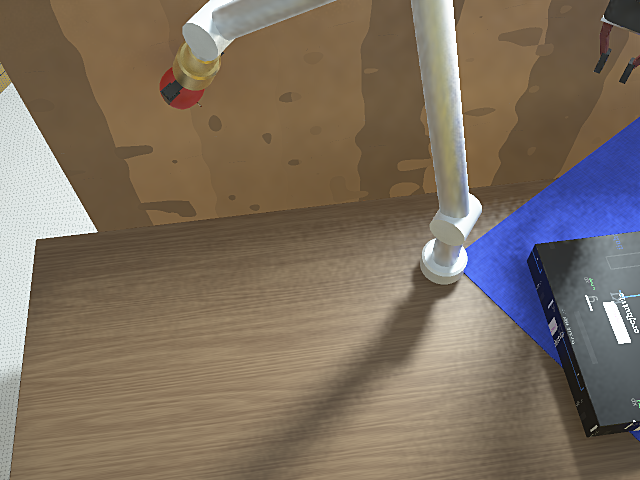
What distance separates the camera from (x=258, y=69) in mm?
1183

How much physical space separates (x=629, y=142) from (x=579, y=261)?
334mm

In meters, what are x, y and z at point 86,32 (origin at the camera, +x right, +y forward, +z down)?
(-0.380, 1.066, -0.337)

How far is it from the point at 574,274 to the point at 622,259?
8.4cm

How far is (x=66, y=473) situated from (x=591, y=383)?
74.9 centimetres

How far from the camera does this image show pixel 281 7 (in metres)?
0.746

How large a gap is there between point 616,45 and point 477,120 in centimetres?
29.4

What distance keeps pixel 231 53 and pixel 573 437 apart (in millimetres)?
824

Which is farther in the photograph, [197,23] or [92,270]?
[92,270]

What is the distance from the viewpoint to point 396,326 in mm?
1032

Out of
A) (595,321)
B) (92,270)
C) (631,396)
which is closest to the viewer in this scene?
(631,396)

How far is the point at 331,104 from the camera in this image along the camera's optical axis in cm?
128.5

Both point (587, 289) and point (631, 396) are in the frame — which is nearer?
point (631, 396)

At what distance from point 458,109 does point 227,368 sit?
0.514 m

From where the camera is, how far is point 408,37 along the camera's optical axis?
3.823 ft

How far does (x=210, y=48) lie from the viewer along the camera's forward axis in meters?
0.826

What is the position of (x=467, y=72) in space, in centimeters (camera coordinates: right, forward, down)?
(28.3, 125.9, -32.2)

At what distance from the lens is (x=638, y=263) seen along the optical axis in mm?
1017

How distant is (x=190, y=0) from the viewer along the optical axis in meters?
1.041

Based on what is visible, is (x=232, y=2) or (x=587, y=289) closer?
(x=232, y=2)

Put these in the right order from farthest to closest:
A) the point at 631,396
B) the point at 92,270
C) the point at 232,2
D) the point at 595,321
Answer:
1. the point at 92,270
2. the point at 595,321
3. the point at 631,396
4. the point at 232,2

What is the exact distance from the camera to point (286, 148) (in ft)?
4.528

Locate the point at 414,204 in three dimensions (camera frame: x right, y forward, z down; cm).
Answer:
(16.6, 115.3, -6.2)
